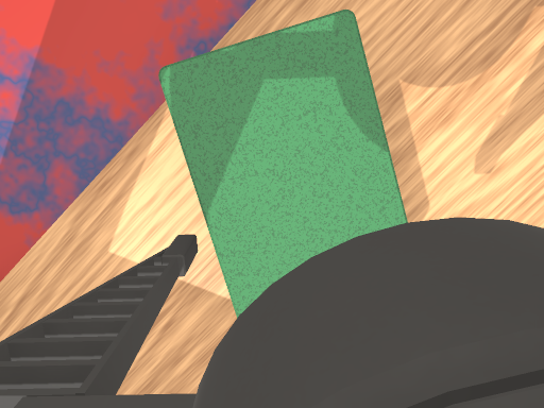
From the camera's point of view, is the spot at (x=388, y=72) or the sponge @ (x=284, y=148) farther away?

spot at (x=388, y=72)

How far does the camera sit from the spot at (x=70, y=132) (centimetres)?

16.8

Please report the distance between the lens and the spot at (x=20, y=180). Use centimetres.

17.1

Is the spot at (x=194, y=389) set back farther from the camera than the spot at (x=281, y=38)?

Yes.

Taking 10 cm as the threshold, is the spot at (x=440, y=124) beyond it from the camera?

Yes.

